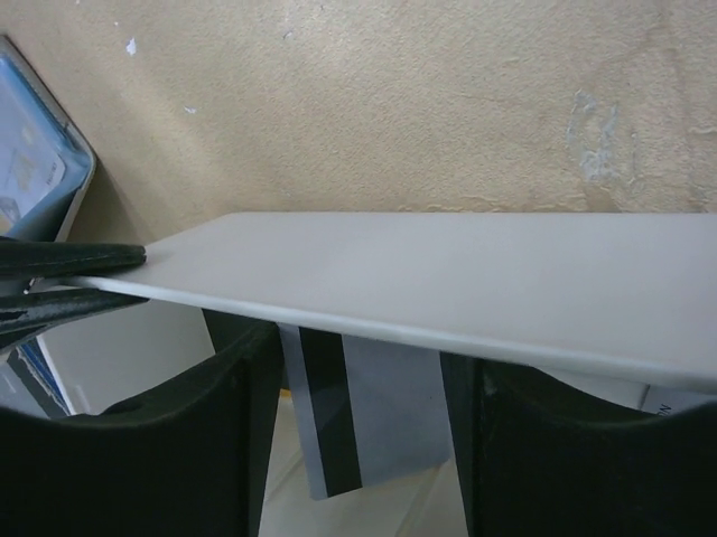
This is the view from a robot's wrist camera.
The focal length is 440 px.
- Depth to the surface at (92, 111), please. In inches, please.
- Roughly 8.3in.
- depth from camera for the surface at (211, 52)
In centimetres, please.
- It's about 16.4cm away.
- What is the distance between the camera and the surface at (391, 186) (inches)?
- Approximately 5.9in.
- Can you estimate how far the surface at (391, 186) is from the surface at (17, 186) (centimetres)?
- Straight line: 22.9cm.
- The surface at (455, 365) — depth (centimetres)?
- Depth: 12.4cm.
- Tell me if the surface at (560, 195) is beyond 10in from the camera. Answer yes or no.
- no
